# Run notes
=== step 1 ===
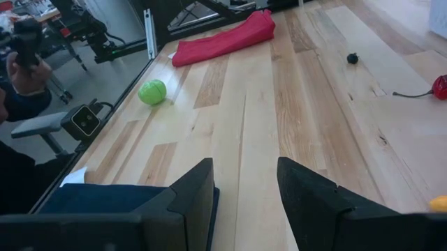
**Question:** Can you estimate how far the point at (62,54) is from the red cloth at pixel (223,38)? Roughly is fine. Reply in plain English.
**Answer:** My estimate is 379cm.

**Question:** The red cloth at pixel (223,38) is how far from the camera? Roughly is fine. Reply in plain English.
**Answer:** About 54cm.

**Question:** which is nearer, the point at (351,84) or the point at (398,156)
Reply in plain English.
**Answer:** The point at (398,156), I think.

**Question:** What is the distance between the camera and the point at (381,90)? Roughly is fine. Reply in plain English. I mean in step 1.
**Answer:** Close to 27cm.

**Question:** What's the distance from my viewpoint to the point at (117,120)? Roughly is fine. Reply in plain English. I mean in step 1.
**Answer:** I'd say 43cm.

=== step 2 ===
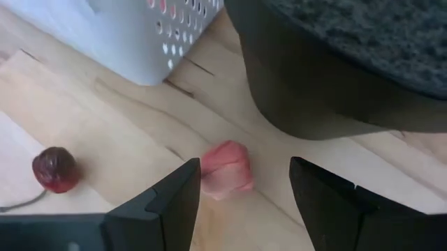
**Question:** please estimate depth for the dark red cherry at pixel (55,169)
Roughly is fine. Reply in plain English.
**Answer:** Depth: 11cm.

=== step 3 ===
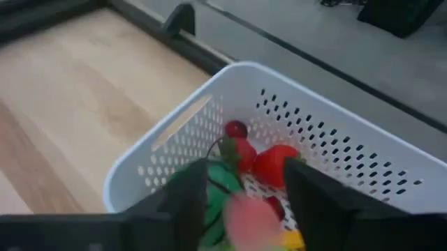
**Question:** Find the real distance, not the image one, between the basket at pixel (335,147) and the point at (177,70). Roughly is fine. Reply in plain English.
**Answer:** That's roughly 21cm.

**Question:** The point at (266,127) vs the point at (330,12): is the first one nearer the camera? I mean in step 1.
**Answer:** yep

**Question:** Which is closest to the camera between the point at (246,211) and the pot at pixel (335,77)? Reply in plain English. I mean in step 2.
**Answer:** The pot at pixel (335,77) is nearer the lens.

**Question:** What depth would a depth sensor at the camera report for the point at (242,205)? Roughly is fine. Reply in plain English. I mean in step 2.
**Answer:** 13cm or so.

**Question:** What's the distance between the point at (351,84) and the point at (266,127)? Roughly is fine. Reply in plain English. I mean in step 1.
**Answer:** Approximately 13cm.

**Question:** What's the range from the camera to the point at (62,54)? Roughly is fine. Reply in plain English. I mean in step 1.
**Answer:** Depth: 334cm.

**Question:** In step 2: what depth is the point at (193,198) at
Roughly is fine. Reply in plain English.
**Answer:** 9cm or so.

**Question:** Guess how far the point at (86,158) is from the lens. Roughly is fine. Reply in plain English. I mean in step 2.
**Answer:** Looks like 14cm.

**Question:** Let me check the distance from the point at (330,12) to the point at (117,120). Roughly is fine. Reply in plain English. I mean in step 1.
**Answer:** Close to 50cm.

